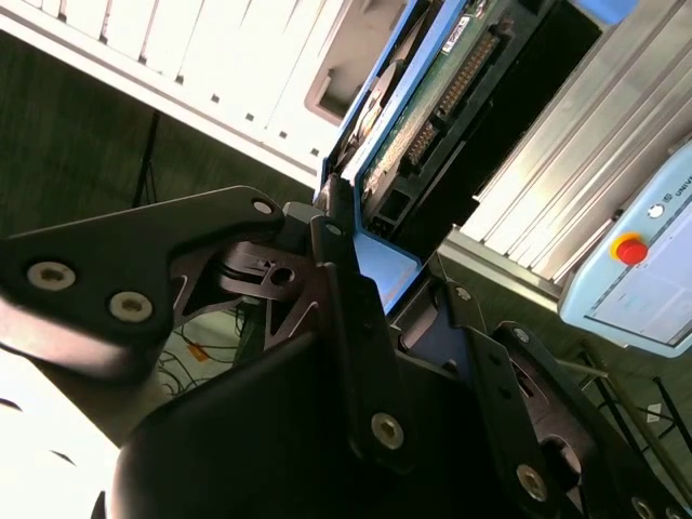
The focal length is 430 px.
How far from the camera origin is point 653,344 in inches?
23.03

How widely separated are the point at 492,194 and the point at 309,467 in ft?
1.603

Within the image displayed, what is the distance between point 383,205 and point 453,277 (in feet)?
4.708

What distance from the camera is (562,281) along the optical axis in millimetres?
570

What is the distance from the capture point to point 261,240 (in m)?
0.109

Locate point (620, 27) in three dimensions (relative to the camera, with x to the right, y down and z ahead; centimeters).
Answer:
(26.8, -22.3, 41.3)

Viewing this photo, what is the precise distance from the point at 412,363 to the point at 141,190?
4.078ft

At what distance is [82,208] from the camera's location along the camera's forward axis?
1.404 m

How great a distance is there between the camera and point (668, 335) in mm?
580

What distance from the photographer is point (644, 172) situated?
1.608ft

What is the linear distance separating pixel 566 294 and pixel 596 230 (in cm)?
8.8

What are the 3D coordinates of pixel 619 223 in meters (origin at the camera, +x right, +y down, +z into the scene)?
(0.312, -0.037, 0.483)

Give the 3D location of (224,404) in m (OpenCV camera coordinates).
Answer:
(-0.019, 0.023, 0.066)

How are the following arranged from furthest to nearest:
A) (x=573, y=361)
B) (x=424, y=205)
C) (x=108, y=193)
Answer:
(x=573, y=361), (x=108, y=193), (x=424, y=205)

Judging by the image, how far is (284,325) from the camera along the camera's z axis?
112mm

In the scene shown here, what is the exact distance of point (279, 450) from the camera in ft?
0.211

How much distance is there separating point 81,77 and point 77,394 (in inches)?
56.00

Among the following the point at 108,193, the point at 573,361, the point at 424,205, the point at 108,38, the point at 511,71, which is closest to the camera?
the point at 511,71

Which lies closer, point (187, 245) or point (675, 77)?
point (187, 245)

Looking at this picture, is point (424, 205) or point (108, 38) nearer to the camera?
point (424, 205)

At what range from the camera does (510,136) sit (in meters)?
0.120

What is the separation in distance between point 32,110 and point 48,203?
30.5 centimetres

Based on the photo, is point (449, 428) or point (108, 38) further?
point (108, 38)
